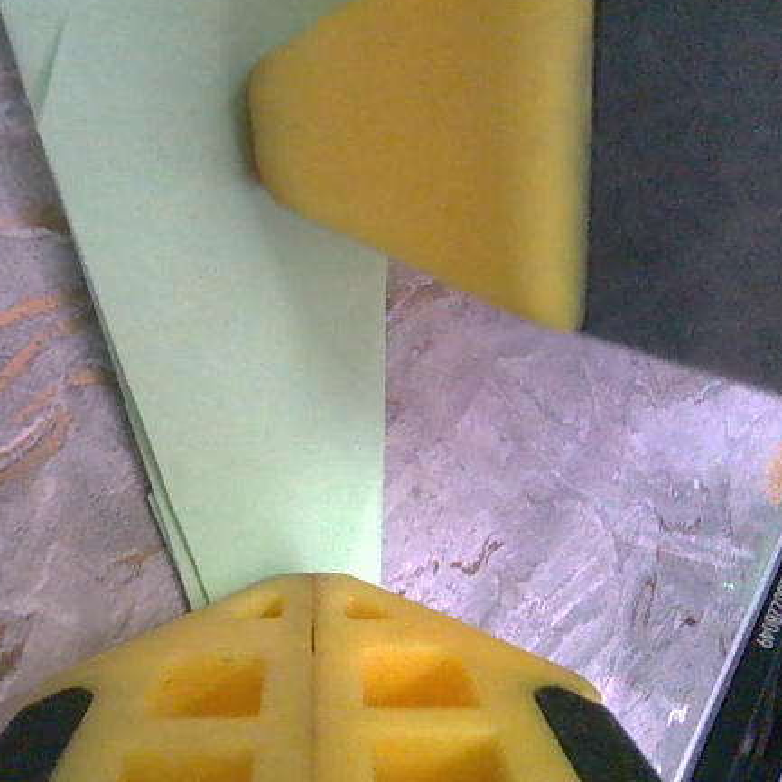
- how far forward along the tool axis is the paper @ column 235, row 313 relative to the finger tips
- 8mm
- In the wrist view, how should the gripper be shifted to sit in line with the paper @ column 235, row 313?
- 9mm left, then 39mm up
